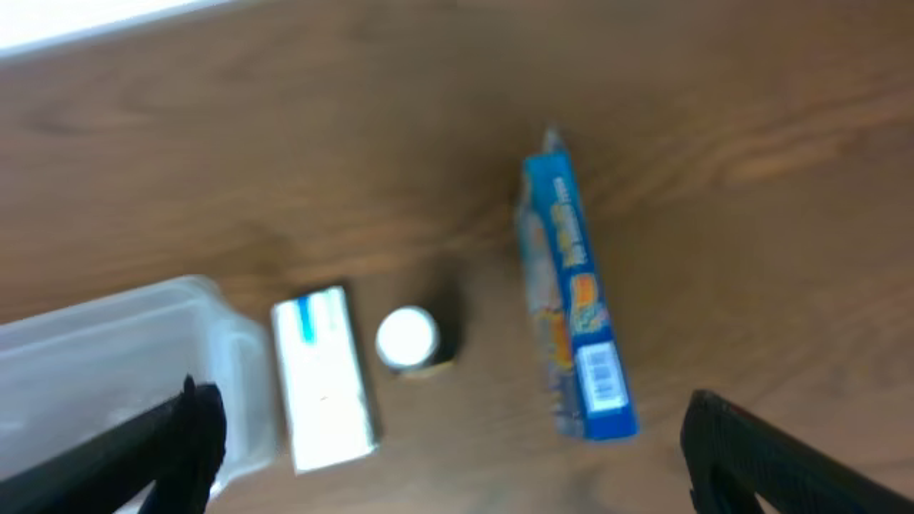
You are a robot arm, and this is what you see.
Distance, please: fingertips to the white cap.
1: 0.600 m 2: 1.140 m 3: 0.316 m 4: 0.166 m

4

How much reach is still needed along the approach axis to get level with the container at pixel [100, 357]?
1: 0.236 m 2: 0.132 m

1

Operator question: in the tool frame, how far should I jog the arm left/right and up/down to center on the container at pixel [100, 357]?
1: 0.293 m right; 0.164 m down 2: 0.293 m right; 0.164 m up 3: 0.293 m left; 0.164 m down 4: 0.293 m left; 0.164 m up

3

